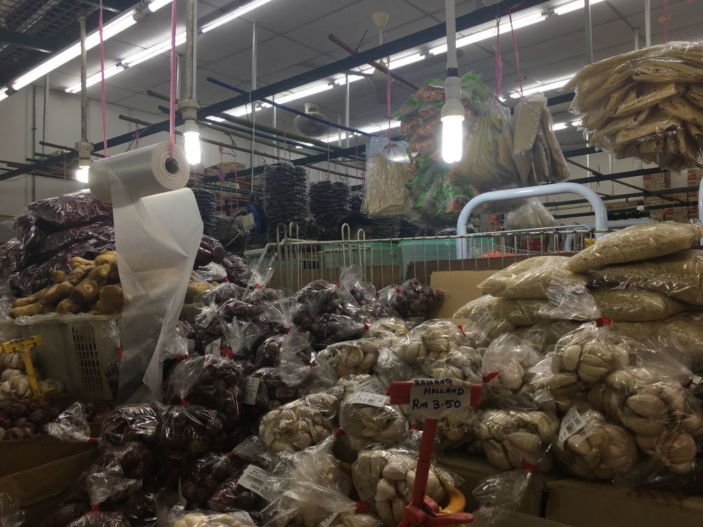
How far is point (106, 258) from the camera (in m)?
2.374
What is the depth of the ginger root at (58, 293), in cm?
231.1
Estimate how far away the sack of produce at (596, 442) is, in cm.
101.5
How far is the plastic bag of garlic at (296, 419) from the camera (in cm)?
130.9
